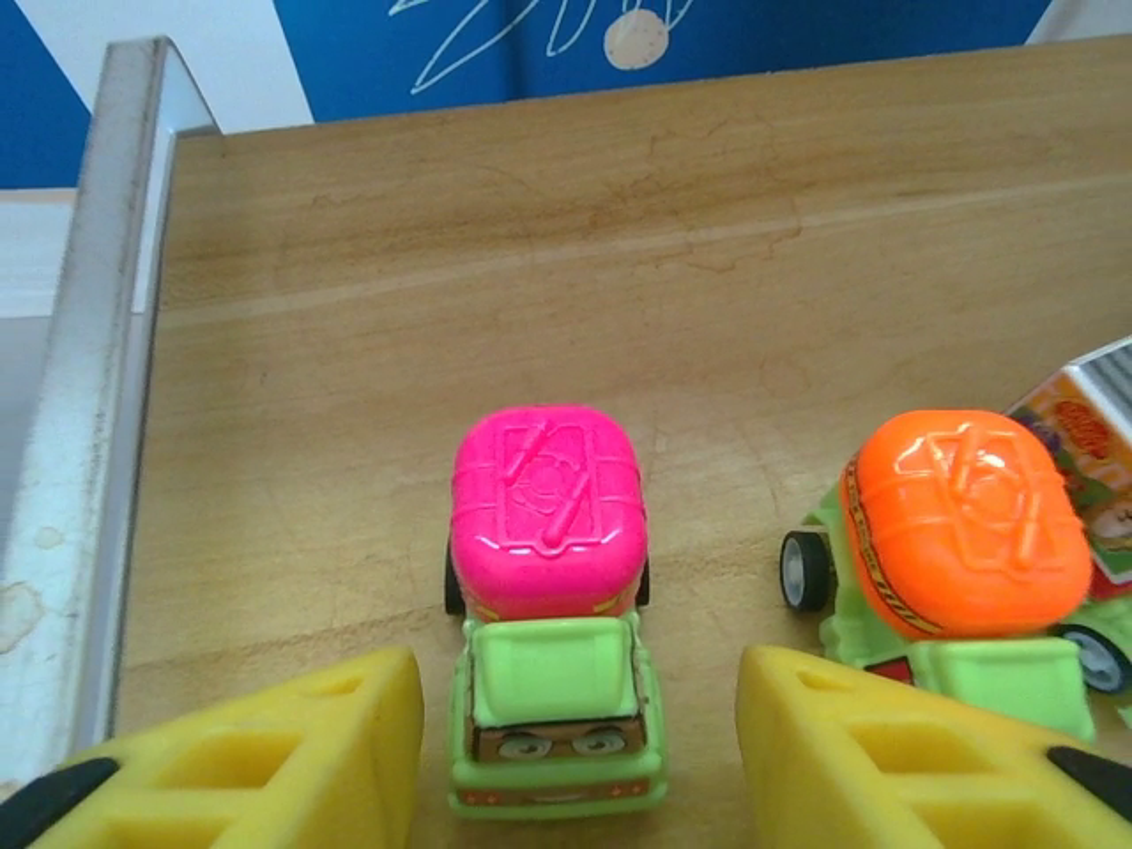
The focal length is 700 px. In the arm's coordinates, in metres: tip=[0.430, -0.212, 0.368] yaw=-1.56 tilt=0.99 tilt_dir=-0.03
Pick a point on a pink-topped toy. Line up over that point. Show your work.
Pink-topped toy: at (549, 540)
Spot straight below the gripper: (578, 682)
Offset right in the image ≈ -0.005 m
Offset up in the image ≈ 0.013 m
Image right, in the arm's axes = (cos(yaw), sin(yaw)) = (cos(-1.56), sin(-1.56)) = (0.011, -1.000)
Image up, in the arm's axes = (-sin(yaw), cos(yaw)) = (1.000, 0.011)
Move = offset right × image right + offset up × image up = -0.005 × (0.011, -1.000) + 0.013 × (1.000, 0.011) = (0.013, 0.005) m
Target = tip + move = (0.430, -0.212) + (0.013, 0.005) = (0.443, -0.207) m
Length of the move = √(0.013² + 0.005²) = 0.014 m
Lined up before moving (within 0.02 m)? 0.014 < 0.02, so yes
